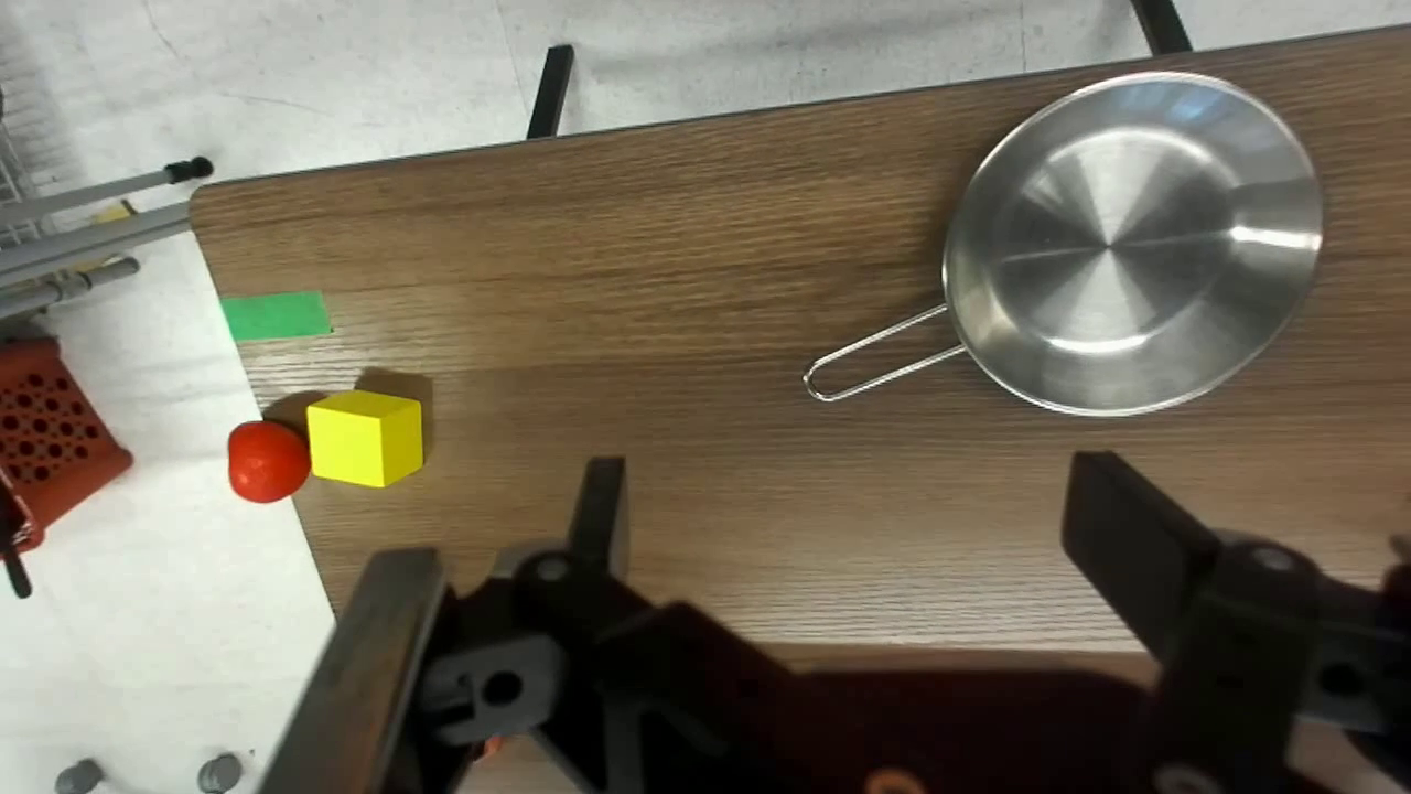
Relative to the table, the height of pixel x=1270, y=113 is 2 cm.
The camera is 36 cm above the table.
